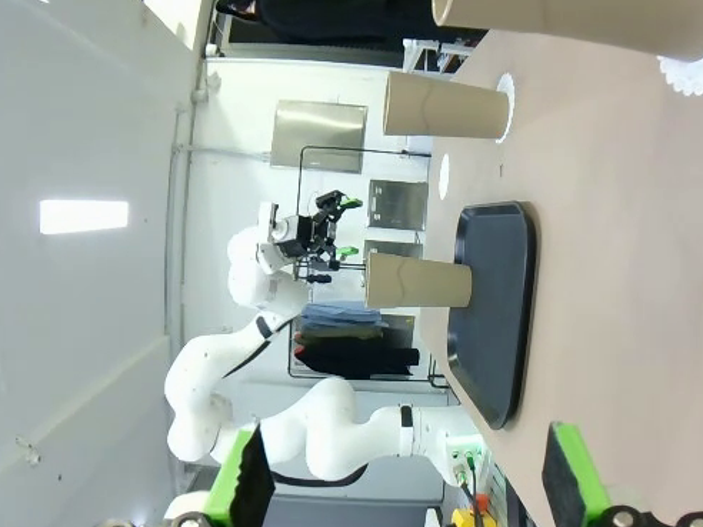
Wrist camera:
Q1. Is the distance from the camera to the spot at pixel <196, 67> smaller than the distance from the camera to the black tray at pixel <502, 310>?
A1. no

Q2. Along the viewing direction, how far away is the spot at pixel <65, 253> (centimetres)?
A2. roughly 252.1 cm

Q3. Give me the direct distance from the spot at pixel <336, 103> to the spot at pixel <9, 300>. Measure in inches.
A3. roughly 122.1 in

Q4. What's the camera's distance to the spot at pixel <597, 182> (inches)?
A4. roughly 14.9 in

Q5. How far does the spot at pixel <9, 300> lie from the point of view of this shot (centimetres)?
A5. roughly 202.3 cm

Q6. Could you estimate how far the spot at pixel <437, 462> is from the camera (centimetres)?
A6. roughly 106.4 cm

